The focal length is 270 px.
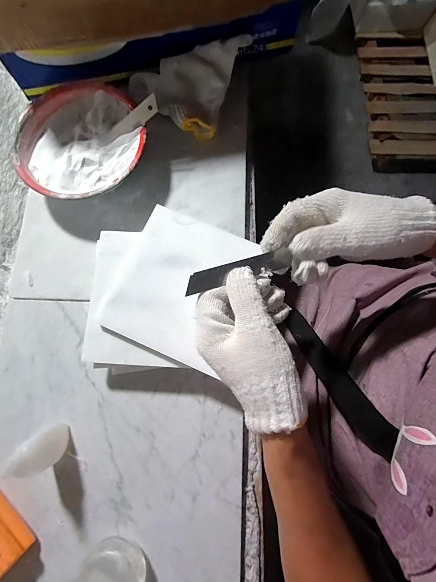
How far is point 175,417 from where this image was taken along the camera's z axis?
0.320 metres

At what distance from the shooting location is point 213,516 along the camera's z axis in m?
0.297

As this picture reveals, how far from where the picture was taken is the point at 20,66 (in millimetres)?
361

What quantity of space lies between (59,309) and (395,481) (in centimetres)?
38.4

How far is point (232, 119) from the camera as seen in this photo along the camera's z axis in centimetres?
39.8

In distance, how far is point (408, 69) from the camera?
3.993ft

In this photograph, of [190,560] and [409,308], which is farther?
[409,308]

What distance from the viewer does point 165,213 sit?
1.050 feet

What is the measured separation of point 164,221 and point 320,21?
1.607 m

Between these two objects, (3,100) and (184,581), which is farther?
(3,100)

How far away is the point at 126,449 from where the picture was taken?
0.313 meters

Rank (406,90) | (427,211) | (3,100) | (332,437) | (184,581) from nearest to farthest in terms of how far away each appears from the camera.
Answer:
(427,211), (184,581), (332,437), (3,100), (406,90)

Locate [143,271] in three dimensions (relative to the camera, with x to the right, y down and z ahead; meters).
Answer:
(-0.083, -0.022, 0.306)

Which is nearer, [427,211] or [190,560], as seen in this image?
[427,211]

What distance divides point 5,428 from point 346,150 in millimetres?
1488

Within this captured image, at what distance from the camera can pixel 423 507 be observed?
17.9 cm

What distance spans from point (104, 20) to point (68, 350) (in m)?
0.400

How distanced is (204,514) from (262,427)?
18.2 centimetres

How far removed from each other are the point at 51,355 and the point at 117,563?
0.226 meters

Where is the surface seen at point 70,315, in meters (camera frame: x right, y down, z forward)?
(-0.186, 0.031, 0.347)

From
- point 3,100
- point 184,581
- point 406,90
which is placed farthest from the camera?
point 406,90

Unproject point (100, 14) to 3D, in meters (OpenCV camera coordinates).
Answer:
(-0.137, -0.323, 0.321)

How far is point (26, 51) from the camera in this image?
13.53 inches
